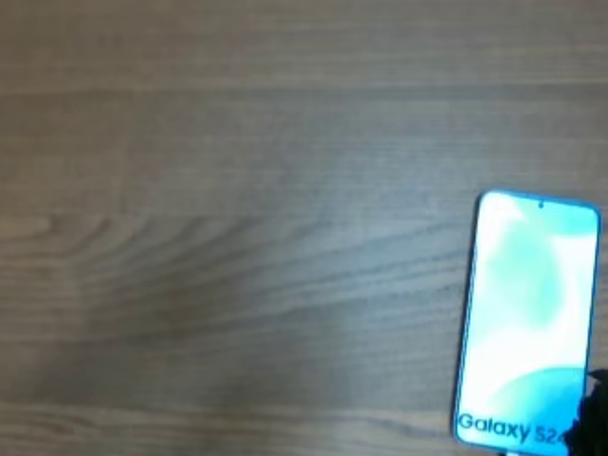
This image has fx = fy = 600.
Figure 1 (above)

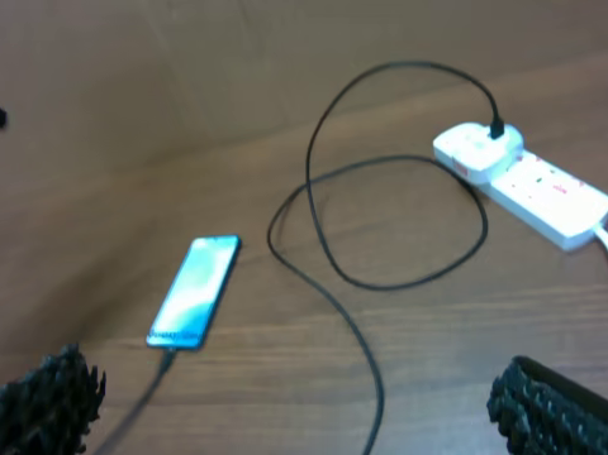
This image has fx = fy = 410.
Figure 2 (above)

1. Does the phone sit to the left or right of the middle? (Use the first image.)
right
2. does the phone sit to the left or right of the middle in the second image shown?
left
